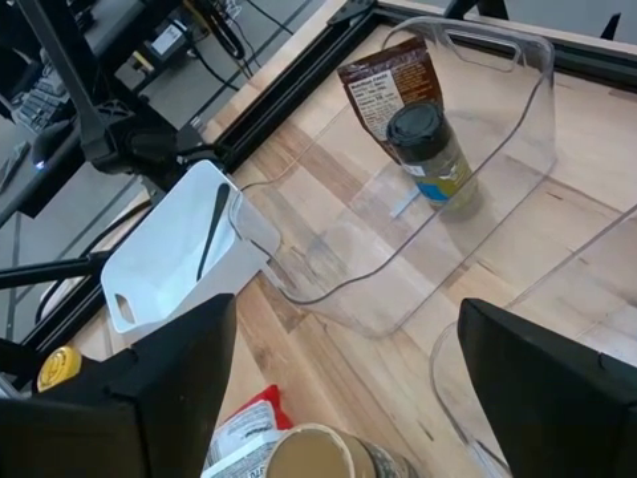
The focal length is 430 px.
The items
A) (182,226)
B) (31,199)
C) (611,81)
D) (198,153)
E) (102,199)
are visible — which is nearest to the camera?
(611,81)

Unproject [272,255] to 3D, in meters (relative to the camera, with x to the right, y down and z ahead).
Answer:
(-0.053, 0.019, 0.493)

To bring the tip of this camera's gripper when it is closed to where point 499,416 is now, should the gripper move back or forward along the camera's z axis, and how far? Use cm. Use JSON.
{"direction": "back", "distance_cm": 2.2}

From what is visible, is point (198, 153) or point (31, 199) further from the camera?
point (31, 199)

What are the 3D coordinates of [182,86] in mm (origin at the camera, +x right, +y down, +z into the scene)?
(-866, -966, 2717)

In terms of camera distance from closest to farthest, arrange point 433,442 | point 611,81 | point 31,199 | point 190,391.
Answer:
1. point 190,391
2. point 433,442
3. point 611,81
4. point 31,199

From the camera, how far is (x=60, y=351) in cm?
43.2

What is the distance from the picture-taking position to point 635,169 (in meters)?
0.33

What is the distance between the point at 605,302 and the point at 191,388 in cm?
30.7

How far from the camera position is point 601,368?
7.0 centimetres

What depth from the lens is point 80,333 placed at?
2.089 ft

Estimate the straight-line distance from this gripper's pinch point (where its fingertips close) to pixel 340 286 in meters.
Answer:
0.30

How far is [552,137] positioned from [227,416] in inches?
14.98

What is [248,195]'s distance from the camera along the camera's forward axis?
0.58 metres

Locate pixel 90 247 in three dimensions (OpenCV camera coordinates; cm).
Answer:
(-39.6, 1.5, 73.7)

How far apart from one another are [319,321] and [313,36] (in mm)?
507

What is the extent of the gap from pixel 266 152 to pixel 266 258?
0.628ft

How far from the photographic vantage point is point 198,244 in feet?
1.85

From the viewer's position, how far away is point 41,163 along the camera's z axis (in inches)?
41.91

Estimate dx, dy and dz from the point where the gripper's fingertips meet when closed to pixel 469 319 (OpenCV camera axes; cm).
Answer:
(2.7, 0.0, -0.8)

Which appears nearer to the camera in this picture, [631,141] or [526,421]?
[526,421]

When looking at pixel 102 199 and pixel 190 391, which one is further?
pixel 102 199

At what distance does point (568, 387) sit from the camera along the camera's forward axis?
0.225 ft

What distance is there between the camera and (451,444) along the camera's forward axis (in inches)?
11.79

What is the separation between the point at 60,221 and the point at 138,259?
2573mm

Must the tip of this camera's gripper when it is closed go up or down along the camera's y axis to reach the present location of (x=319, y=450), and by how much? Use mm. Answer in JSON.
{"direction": "down", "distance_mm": 96}

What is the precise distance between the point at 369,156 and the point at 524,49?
0.20 metres
